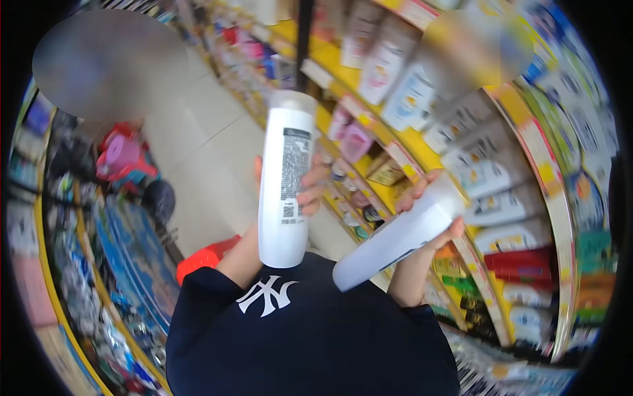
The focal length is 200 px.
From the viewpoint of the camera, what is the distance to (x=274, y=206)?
223mm

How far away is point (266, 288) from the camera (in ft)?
0.799

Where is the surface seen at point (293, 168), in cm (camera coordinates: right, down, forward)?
(-2.3, -3.8, 22.2)

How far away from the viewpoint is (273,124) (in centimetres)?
21.3

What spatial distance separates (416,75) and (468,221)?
0.311 metres

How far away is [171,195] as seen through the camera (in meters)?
1.254

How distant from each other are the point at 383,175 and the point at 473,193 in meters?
0.306

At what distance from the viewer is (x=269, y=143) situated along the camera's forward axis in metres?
0.216

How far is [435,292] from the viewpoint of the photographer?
2.272 ft

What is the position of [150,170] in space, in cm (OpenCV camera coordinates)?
(-143.9, -28.7, 132.6)

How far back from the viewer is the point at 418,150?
391 mm

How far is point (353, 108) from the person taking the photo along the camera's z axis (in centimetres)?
42.1

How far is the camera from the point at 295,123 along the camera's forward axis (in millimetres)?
220

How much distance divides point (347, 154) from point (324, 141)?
0.111 metres

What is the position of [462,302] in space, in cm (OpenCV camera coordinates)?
(62.4, 41.6, 59.7)
